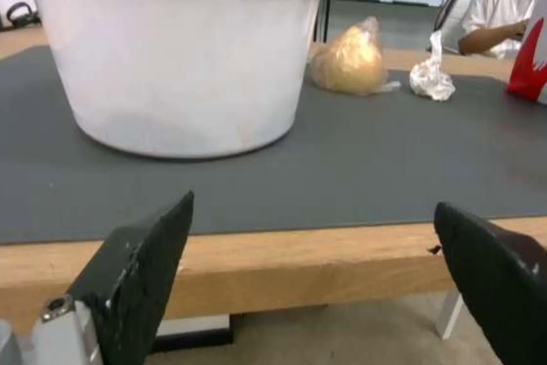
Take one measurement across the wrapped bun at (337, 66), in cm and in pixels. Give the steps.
Real size ≈ 9.4 cm
Opposite edges: (310, 76), (382, 52)
Size in pixels = sqrt((382 - 310)^2 + (76 - 52)^2) = 76 px
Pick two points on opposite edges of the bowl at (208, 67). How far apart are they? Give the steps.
Real size ≈ 17.4 cm
Opposite edges: (56, 67), (305, 67)
Size in pixels = 305 - 56 = 249 px
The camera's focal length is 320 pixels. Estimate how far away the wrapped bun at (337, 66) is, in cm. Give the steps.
Distance from the camera = focal length * real size / size in pixels = 320 * 9.4 / 76 = 39.6 cm
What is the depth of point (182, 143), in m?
0.209
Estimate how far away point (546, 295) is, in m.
0.075
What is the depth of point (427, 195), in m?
0.218
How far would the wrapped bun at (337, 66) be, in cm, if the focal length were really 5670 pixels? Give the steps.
Distance from the camera = focal length * real size / size in pixels = 5670 * 9.4 / 76 = 701.3 cm
